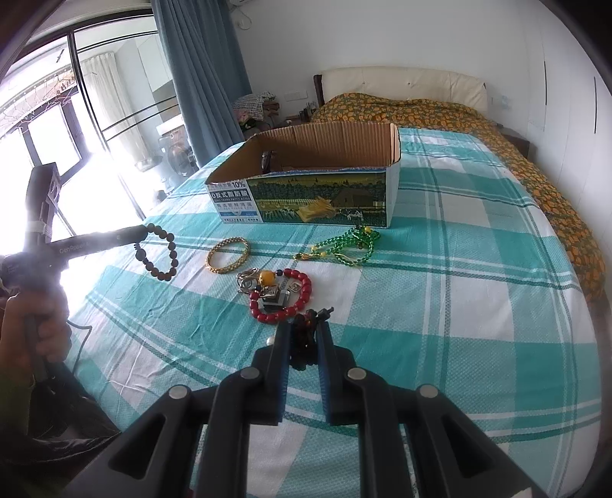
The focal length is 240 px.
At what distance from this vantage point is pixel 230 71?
1.796m

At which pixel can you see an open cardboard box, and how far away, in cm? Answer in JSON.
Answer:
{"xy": [317, 191], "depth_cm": 28.2}

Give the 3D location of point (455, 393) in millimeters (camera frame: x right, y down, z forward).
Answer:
(124, 103, 139)

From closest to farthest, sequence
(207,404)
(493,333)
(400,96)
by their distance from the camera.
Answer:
1. (207,404)
2. (493,333)
3. (400,96)

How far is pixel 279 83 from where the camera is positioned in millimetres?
2016

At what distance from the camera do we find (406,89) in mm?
1543

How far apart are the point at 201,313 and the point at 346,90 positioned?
2.350 meters

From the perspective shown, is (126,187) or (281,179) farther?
(126,187)

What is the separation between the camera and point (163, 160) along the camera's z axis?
2.310 m

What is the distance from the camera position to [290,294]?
0.246 metres

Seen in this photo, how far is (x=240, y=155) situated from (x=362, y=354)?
0.411m

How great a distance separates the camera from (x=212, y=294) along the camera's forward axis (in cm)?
27.6

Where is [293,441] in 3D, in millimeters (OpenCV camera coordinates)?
(-7, 137, 145)

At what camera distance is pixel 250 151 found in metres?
0.441

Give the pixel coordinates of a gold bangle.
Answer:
(228, 254)

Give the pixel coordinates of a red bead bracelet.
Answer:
[283, 295]

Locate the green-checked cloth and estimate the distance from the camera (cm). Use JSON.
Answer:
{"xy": [459, 306], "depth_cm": 19.1}

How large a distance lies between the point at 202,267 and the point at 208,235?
79 mm

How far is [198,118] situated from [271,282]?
187.8 cm

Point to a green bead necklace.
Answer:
[348, 243]

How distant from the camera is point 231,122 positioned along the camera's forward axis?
5.579ft
